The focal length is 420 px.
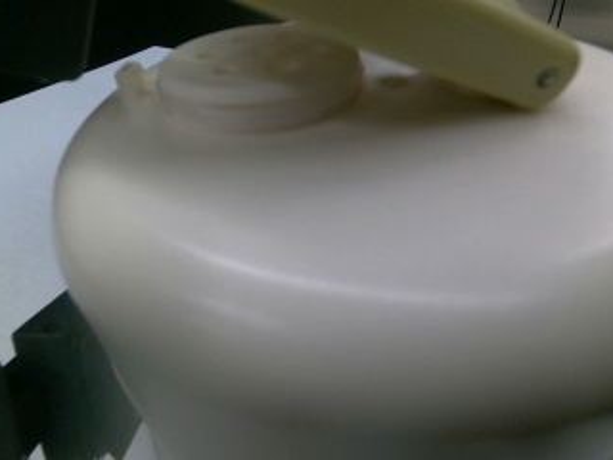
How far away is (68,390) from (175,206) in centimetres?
3.6

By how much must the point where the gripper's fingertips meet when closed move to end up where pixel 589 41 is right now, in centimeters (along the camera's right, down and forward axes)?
(75.1, -51.7, 97.4)

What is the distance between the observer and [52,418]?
71mm

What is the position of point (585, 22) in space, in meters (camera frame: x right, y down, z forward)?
(0.741, -0.552, 1.068)

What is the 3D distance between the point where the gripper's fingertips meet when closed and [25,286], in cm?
16.4

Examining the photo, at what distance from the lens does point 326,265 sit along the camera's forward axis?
53 millimetres

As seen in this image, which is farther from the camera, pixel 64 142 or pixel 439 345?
pixel 64 142

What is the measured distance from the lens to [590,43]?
108.8cm

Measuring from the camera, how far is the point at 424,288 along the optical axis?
5.0 cm

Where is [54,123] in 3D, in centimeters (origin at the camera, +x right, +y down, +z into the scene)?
(-19.5, -8.2, 32.9)

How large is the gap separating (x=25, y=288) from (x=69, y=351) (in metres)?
0.15

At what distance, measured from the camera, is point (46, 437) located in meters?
0.07

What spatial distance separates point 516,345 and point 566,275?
0.039ft

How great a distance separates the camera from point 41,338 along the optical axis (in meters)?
0.07

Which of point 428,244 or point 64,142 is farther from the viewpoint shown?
point 64,142

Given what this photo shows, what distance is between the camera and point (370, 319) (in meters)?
0.05

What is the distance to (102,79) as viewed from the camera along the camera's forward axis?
397 millimetres

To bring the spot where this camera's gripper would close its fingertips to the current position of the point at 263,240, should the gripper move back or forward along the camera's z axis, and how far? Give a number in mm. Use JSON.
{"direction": "back", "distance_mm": 56}

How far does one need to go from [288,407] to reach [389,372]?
0.042 feet

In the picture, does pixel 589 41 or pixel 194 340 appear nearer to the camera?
pixel 194 340

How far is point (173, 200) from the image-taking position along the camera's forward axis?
0.06 metres

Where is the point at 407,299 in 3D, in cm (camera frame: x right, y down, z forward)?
(1.2, 0.8, 4.9)

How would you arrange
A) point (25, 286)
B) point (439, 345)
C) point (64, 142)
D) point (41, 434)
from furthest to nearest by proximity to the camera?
point (64, 142)
point (25, 286)
point (41, 434)
point (439, 345)

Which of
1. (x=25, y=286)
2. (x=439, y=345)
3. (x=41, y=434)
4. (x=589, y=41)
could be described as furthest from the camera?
(x=589, y=41)

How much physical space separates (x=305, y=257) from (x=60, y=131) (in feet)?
1.08

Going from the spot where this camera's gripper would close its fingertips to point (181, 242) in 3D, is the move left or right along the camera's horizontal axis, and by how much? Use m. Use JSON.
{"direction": "left", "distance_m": 0.031}
